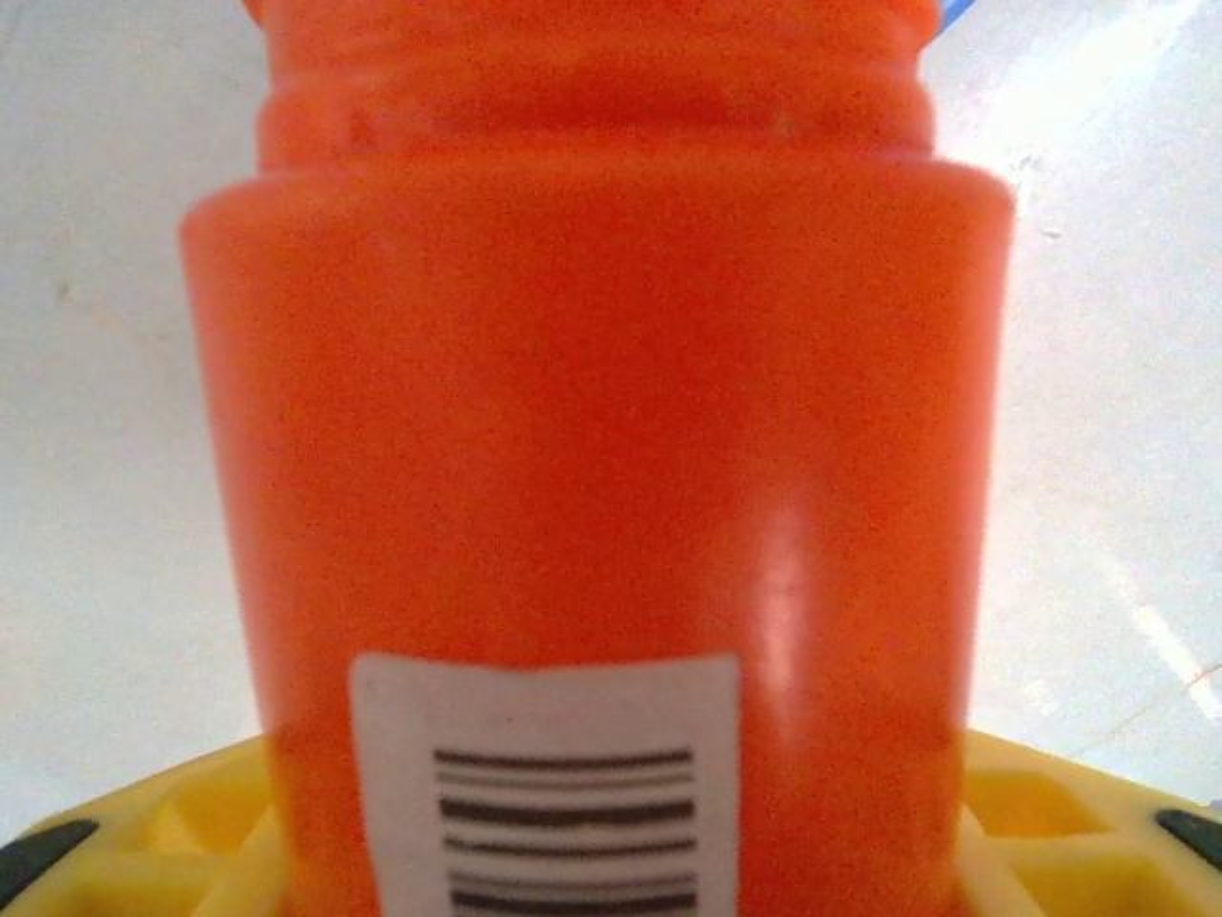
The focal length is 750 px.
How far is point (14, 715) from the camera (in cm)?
16.1
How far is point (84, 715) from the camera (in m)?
0.162
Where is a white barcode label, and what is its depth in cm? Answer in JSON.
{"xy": [554, 791], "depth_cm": 4.8}
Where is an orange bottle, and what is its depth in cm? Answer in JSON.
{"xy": [596, 300], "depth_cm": 4.3}
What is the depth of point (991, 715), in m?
0.178
